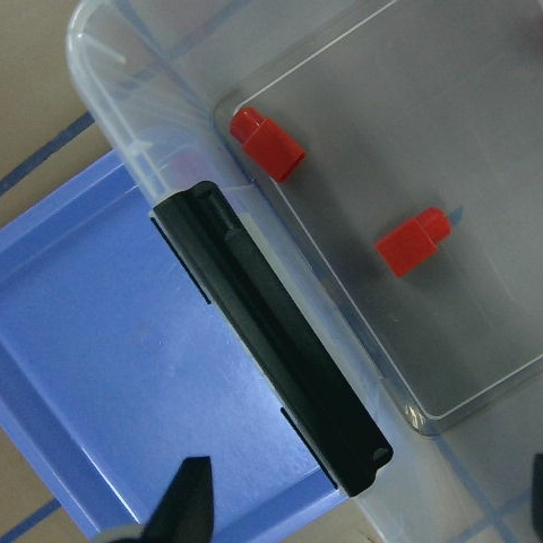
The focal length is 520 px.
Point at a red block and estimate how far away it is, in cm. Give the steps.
Pixel: (265, 140)
Edge pixels: (236, 114), (293, 169)
Span in pixels = sqrt((293 - 236)^2 + (169 - 114)^2) = 79 px
Real span ≈ 5.9 cm
Depth = focal length * real span / span in pixels = 520 * 5.9 / 79 = 38.8 cm
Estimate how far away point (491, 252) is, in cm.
42.9
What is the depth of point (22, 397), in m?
0.440
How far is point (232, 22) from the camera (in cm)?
41.0
